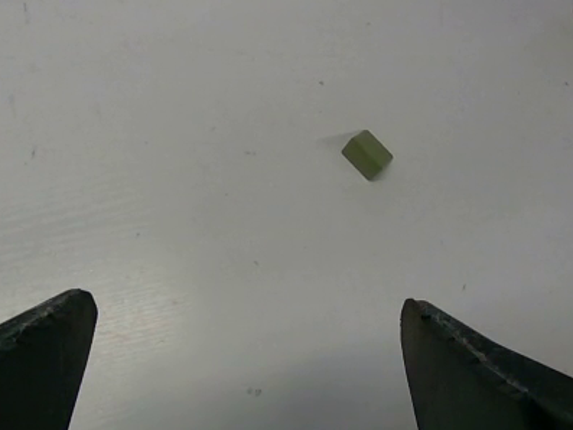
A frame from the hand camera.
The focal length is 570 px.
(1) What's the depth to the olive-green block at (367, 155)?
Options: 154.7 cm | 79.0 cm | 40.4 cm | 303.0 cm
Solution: 40.4 cm
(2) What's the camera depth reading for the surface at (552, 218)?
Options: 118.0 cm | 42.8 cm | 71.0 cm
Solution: 42.8 cm
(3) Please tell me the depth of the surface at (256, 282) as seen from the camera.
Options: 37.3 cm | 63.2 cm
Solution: 37.3 cm
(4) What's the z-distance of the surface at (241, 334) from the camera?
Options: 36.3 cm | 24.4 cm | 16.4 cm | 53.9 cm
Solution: 36.3 cm
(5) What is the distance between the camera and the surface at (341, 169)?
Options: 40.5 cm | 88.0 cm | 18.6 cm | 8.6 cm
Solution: 40.5 cm
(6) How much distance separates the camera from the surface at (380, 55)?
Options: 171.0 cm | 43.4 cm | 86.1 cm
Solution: 43.4 cm
